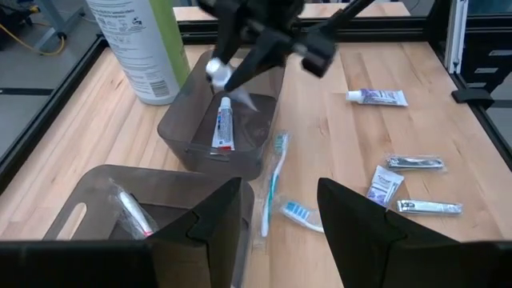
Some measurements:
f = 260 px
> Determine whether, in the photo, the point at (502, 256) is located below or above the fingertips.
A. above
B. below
B.
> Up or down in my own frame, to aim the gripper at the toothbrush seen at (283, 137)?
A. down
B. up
A.
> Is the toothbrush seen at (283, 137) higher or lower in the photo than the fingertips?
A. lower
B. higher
B.
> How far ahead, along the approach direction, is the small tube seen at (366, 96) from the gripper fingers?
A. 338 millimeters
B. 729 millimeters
A.
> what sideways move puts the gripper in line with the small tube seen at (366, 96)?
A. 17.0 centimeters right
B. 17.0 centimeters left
A.
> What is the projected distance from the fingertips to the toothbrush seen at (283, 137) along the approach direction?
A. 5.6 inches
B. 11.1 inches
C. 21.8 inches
B.
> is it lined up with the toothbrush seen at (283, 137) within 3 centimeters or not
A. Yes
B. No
B.
